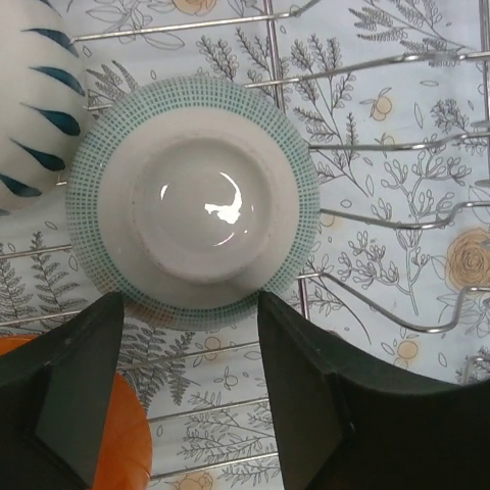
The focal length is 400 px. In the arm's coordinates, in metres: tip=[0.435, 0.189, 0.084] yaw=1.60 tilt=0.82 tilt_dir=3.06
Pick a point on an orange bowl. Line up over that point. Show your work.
Orange bowl: at (124, 469)
Where the gripper would land: (189, 301)
Gap right in the image ≈ -0.026 m
Gap up in the image ≈ -0.071 m
Image right, in the arm's axes = (cos(yaw), sin(yaw)) = (cos(1.60), sin(1.60)) = (-0.029, 1.000)
Image up, in the arm's axes = (-sin(yaw), cos(yaw)) = (-1.000, -0.029)
Move = gap right × image right + gap up × image up = -0.026 × (-0.029, 1.000) + (-0.071) × (-1.000, -0.029) = (0.072, -0.024) m
Goal = tip + move = (0.435, 0.189) + (0.072, -0.024) = (0.507, 0.165) m
Length of the move = √(0.072² + (-0.024)²) = 0.076 m
Lined up before moving (within 0.02 m)? 0.076 ≥ 0.02, so no
